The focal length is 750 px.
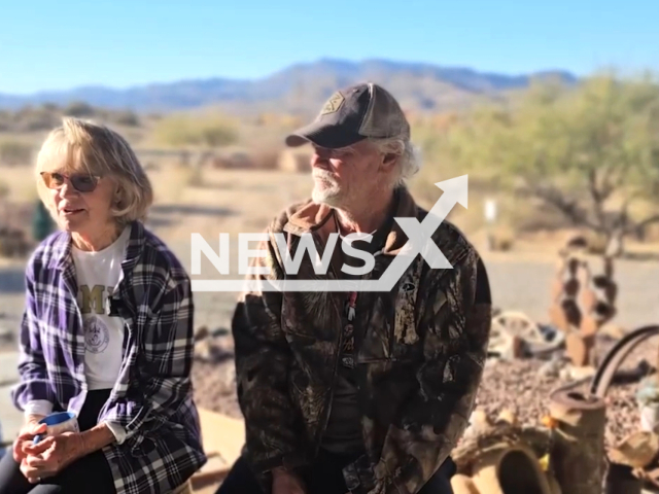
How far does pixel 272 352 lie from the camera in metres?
2.18

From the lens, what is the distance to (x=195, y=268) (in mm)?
3189

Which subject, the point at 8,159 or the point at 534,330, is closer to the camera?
the point at 534,330

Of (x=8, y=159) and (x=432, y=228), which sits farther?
(x=8, y=159)

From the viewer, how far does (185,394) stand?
221 centimetres

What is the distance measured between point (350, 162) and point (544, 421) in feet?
4.11

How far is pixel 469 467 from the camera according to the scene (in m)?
2.51

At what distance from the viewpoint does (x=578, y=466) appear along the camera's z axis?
8.29 ft

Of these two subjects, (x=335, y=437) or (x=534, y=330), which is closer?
(x=335, y=437)

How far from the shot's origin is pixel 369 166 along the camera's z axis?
2.10m

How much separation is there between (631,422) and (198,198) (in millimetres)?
20623

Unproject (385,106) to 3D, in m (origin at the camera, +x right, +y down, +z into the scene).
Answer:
(0.16, -0.39, 2.08)

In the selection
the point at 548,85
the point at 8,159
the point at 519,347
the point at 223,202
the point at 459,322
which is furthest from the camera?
the point at 8,159

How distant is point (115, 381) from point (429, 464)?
0.93 meters

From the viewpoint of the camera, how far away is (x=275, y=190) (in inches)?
1024

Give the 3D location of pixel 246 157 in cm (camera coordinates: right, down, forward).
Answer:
(-390, -419, 3547)

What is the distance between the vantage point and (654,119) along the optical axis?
1530 centimetres

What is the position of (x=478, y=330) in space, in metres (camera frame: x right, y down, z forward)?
(0.42, 0.23, 2.10)

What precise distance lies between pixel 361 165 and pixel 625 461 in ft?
5.15

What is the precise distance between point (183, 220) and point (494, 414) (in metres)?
16.0

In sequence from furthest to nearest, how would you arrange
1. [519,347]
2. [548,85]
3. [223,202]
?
[223,202] > [548,85] > [519,347]

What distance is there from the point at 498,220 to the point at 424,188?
2185 mm

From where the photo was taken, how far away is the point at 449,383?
206 centimetres
